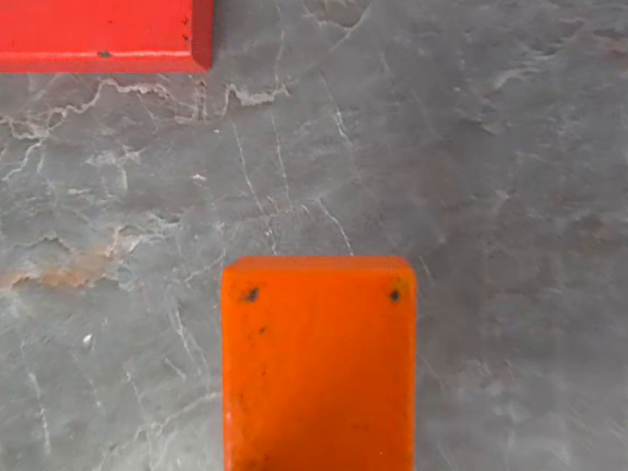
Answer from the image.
- Is the orange block at (319,373) at less than 4 cm from the camera? Return JSON.
- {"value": false}
- From the camera, how far is the surface at (14,88)? [centimeters] Return JSON.
- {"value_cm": 15.5}
- depth check: the surface at (384,448) beyond the surface at (352,212)? Return JSON.
- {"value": false}
- Has the surface at (397,79) got more than 7 cm of space between it and the camera? Return JSON.
- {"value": true}
- Can you tell how far the surface at (332,60) is from the camera? [centimeters] Return JSON.
- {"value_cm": 14.1}
